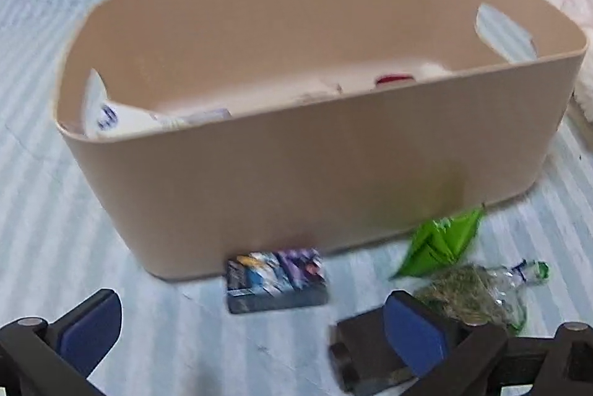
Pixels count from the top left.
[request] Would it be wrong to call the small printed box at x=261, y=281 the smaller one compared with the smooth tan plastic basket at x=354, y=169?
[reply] no
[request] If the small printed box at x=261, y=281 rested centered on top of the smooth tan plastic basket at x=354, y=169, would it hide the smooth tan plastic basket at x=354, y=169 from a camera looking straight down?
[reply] no
